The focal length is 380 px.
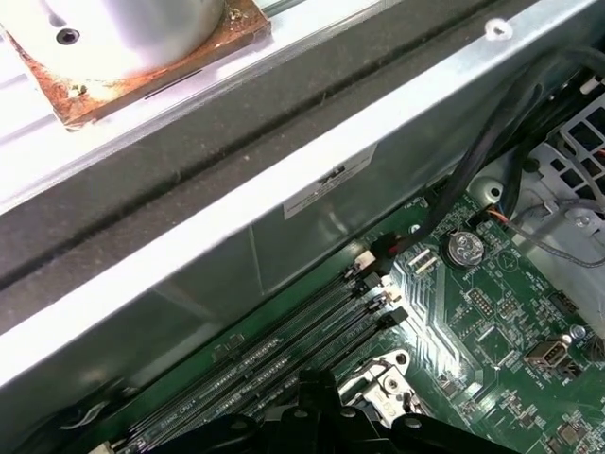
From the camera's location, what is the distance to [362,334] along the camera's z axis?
0.626 feet

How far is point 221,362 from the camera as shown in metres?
0.180

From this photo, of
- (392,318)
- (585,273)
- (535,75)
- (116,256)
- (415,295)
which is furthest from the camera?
(585,273)

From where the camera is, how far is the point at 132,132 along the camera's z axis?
24.1 centimetres

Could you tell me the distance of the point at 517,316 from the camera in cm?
20.1

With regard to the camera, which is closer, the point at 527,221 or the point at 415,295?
the point at 415,295

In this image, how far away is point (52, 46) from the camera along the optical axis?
22.6 centimetres

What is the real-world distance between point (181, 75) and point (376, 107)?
0.235m

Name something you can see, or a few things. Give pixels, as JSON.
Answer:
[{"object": "case wall", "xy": [237, 237]}]

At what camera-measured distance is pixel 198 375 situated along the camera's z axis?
178mm

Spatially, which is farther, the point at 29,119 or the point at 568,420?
the point at 29,119

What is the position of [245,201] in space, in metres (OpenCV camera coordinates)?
(-0.008, -0.004, 0.050)

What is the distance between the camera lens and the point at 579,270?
8.78 inches

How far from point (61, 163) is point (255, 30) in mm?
157

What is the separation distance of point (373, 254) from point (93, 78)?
21.0 centimetres

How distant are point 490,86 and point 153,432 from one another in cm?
19.7

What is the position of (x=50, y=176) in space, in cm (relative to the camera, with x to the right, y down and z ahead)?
(-15.5, -3.4, 22.7)

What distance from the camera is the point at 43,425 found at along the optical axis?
0.458ft
